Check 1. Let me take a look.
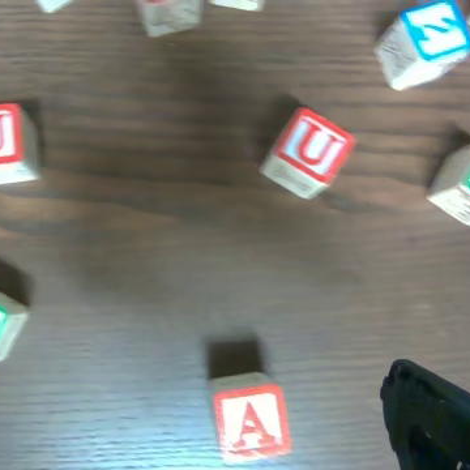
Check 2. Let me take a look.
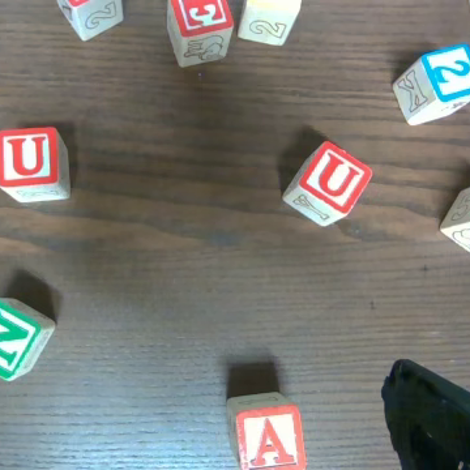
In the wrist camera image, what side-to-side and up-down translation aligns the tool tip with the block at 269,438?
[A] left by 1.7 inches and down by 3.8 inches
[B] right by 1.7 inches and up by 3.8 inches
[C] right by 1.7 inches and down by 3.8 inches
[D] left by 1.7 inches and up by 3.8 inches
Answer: [C] right by 1.7 inches and down by 3.8 inches
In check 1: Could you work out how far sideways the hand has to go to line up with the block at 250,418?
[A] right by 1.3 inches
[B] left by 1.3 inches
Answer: [A] right by 1.3 inches
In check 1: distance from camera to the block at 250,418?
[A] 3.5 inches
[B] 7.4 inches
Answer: [B] 7.4 inches
